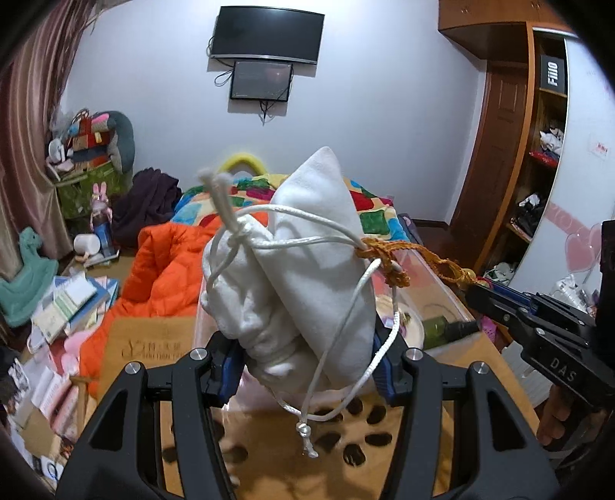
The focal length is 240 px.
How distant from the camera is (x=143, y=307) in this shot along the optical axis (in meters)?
0.367

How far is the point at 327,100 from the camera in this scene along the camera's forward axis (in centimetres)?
147.5

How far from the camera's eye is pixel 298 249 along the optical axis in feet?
0.242

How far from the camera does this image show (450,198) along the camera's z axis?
2.211m

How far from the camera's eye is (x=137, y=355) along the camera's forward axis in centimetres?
18.6

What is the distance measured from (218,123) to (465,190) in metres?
2.349

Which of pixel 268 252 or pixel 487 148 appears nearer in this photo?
pixel 268 252

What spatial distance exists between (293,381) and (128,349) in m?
0.228

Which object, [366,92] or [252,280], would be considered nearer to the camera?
[252,280]

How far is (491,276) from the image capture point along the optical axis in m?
1.272

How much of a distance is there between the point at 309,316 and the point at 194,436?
5.1 cm

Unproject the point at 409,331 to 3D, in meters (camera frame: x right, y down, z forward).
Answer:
(0.093, 0.076, 0.193)

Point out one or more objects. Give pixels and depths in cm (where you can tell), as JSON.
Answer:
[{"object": "white drawstring pouch", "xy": [304, 277], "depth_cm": 7.4}, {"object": "orange braided cord", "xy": [388, 254]}, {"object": "dark bottle", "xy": [450, 329], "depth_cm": 19.1}, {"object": "wooden table", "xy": [269, 454]}]

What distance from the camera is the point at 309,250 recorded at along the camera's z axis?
2.97 inches

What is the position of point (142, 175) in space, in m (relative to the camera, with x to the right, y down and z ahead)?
(-0.704, -0.309, 0.792)

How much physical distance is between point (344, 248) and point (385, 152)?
199.7 centimetres

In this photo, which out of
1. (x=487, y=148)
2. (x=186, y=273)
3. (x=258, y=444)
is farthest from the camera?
(x=487, y=148)

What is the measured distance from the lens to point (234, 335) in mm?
72
